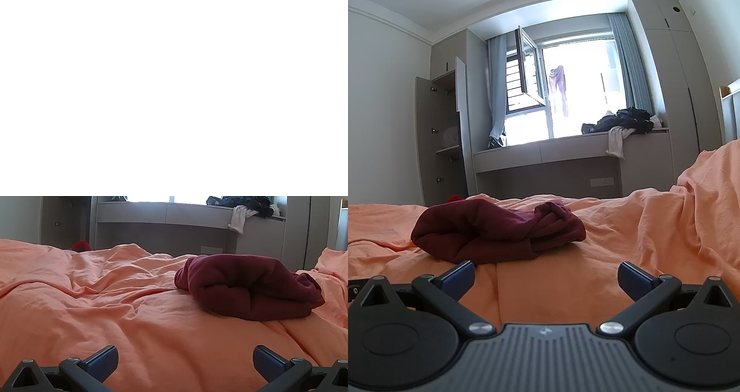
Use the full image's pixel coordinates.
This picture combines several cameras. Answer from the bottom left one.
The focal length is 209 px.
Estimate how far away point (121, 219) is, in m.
1.828
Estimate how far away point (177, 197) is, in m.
2.432
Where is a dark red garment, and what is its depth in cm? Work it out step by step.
Position in the image: (250, 288)
Edges: (246, 320), (252, 255)
Apparent span = √((252 − 246)² + (320 − 255)²) = 65 px
True span ≈ 8.2 cm
Depth = focal length × true span ÷ apparent span = 209 × 8.2 ÷ 65 = 26.4 cm
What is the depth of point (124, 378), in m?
0.166
